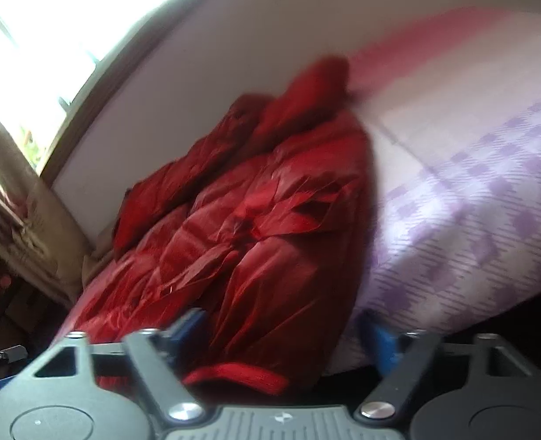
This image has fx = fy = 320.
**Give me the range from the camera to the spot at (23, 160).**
96.9 centimeters

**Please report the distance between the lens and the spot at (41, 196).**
100.8 centimeters

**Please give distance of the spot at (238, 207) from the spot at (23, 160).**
117.6 centimeters

